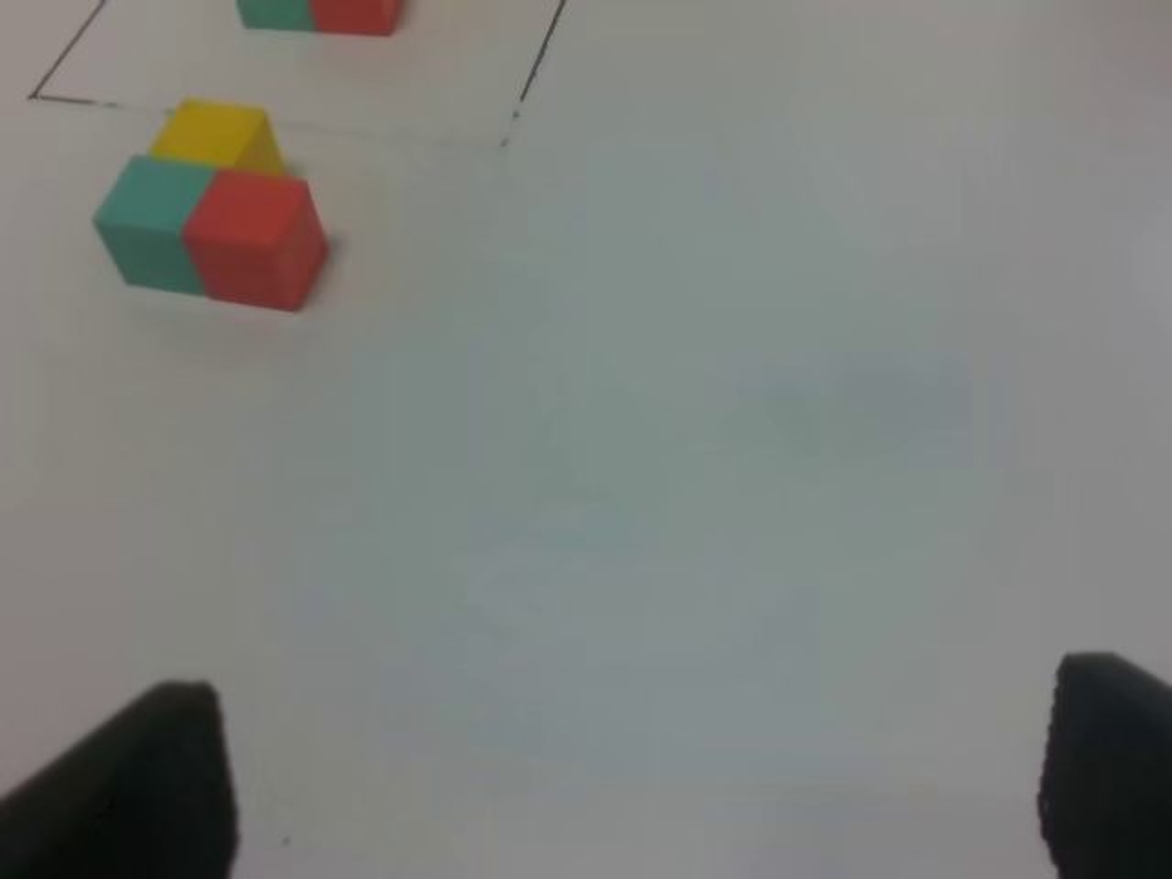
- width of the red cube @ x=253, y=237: 6 cm
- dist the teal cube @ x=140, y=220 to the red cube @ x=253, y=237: 5 cm
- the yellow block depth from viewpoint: 47 cm
